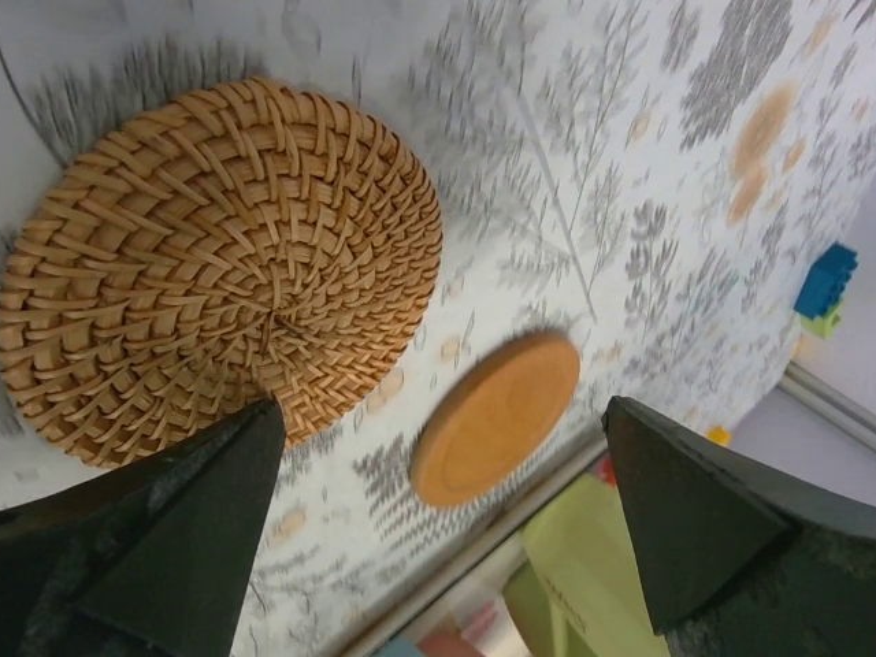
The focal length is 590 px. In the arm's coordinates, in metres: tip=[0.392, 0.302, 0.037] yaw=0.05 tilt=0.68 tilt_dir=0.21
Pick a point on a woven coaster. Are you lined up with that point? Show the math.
Woven coaster: pixel (223, 263)
Where the gripper would land if lowered vertically: (387, 354)
Offset right in the picture: about -0.035 m
Offset up in the picture: about 0.048 m
Picture right, in the arm's axes = (cos(yaw), sin(yaw)) = (cos(0.05), sin(0.05)) = (0.999, 0.050)
Picture up, in the arm's axes = (-sin(yaw), cos(yaw)) = (-0.050, 0.999)
Move = offset right * picture right + offset up * picture up = -0.035 * (0.999, 0.050) + 0.048 * (-0.050, 0.999) = (-0.037, 0.046) m
Goal = tip + move = (0.392, 0.302) + (-0.037, 0.046) = (0.355, 0.348) m
Distance to move = sqrt((-0.037)^2 + 0.046^2) = 0.059 m
Lined up (within 0.02 m)? 0.059 >= 0.02, so no
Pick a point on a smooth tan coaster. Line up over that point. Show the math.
Smooth tan coaster: pixel (497, 414)
Where the gripper would land if lowered vertically: (387, 354)
Offset right in the picture: about 0.049 m
Offset up in the picture: about -0.072 m
Picture right, in the arm's axes = (cos(yaw), sin(yaw)) = (cos(0.05), sin(0.05)) = (0.999, 0.050)
Picture up, in the arm's axes = (-sin(yaw), cos(yaw)) = (-0.050, 0.999)
Move = offset right * picture right + offset up * picture up = 0.049 * (0.999, 0.050) + (-0.072) * (-0.050, 0.999) = (0.053, -0.069) m
Goal = tip + move = (0.392, 0.302) + (0.053, -0.069) = (0.445, 0.233) m
Distance to move = sqrt(0.053^2 + (-0.069)^2) = 0.087 m
Lined up before the move (within 0.02 m)? 0.087 >= 0.02, so no
